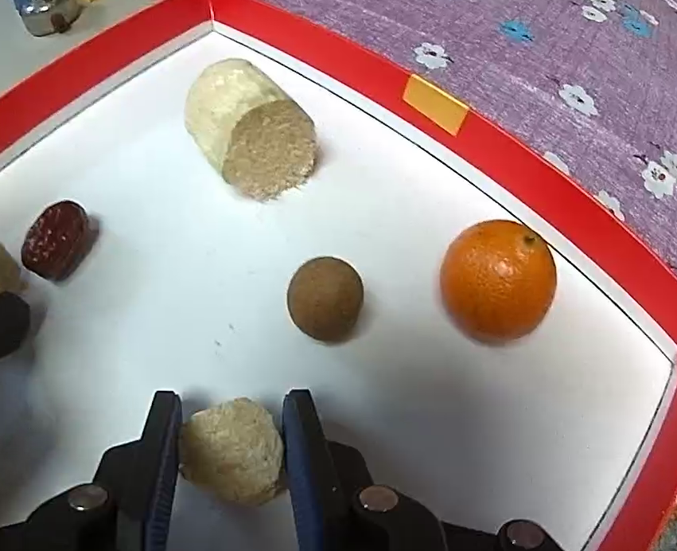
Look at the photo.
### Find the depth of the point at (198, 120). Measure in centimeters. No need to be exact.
15 centimeters

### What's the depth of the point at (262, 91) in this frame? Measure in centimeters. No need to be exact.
14 centimeters

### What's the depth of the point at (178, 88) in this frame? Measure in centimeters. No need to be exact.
19 centimeters

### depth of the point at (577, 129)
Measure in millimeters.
204 millimeters

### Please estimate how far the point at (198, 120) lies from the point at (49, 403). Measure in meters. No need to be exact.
0.10 meters

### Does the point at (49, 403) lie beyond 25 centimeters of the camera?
no

